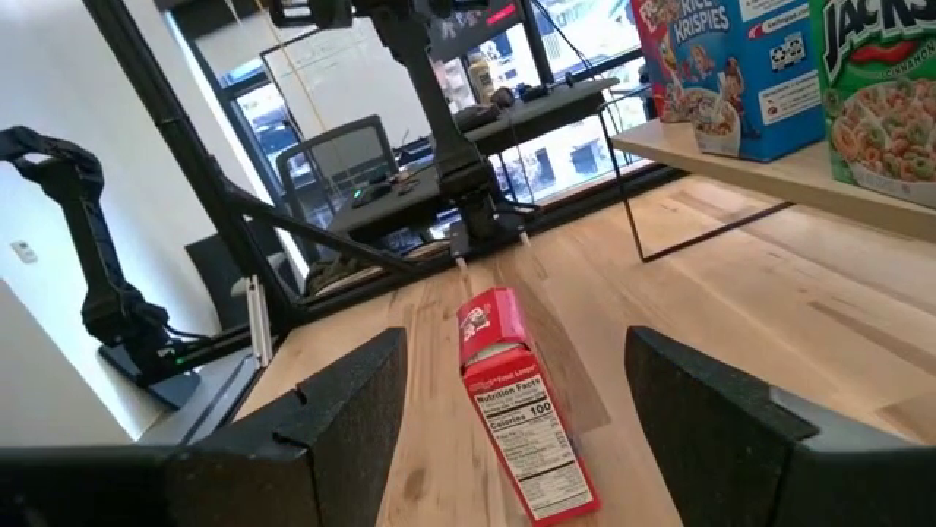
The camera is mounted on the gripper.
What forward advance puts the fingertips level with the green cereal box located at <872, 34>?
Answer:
approximately 8.8 centimetres
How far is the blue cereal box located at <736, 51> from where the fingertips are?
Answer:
approximately 22.8 centimetres
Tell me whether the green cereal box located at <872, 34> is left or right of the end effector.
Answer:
right
